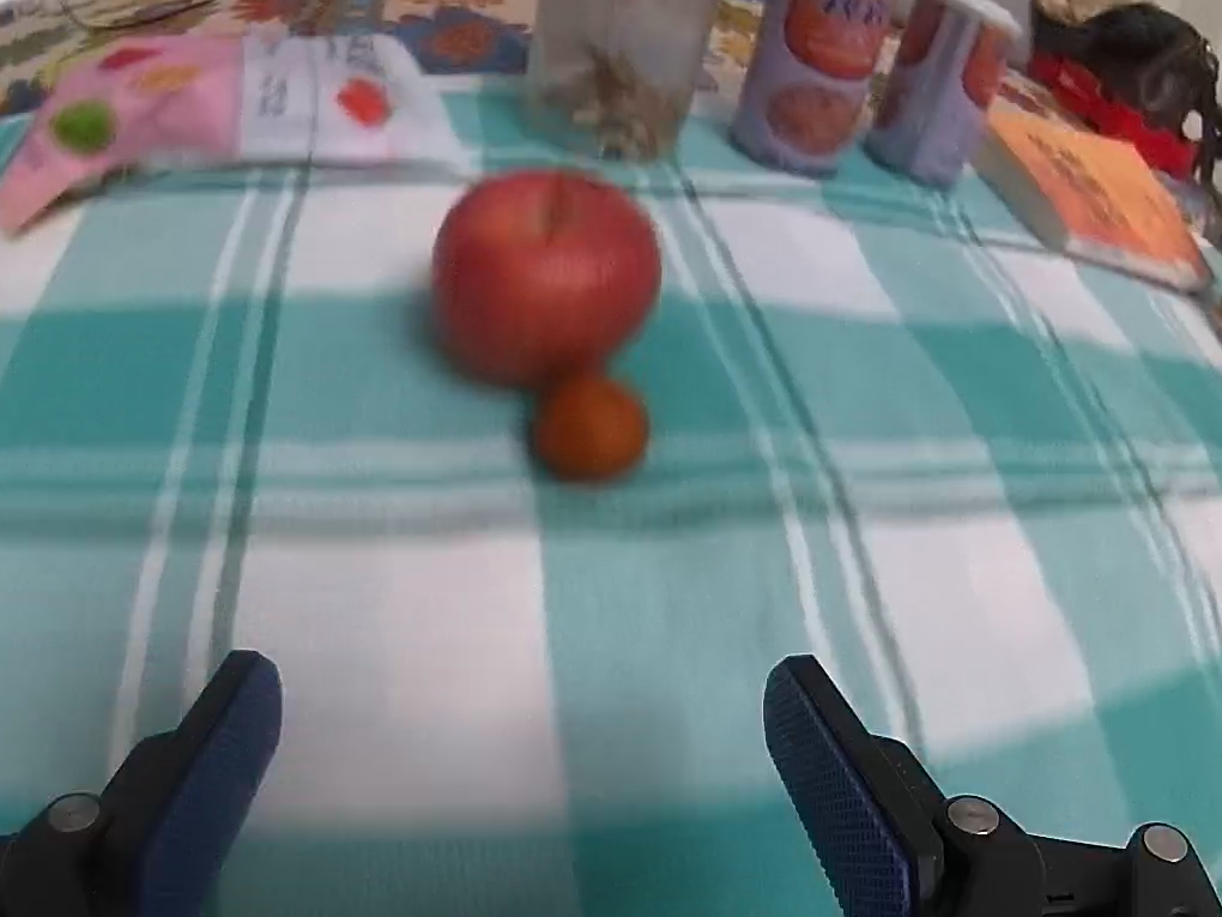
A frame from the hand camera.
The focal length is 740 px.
The direction the orange book must move sideways to be horizontally centred in the image is left.
With respect to the red apple, the orange book is positioned to the right in the frame.
With the orange book as reference, camera depth of the red apple: closer.
